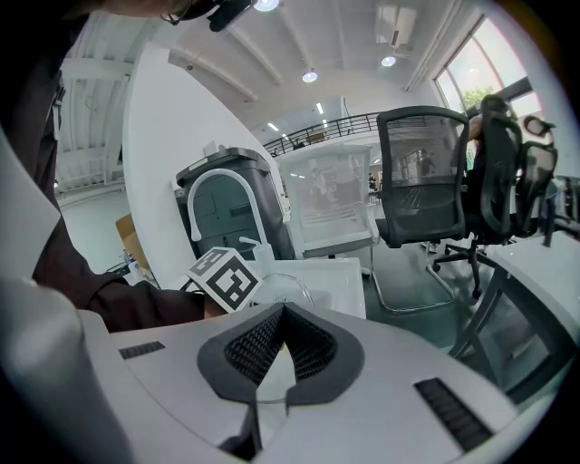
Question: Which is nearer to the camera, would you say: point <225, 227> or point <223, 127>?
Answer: Point <225, 227>.

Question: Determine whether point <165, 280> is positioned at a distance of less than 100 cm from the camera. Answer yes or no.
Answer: Yes.

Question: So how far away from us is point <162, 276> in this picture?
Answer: Around 57.3 cm.

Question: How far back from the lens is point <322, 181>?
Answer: Around 63.7 cm.

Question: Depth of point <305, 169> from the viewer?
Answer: Around 60.1 cm.

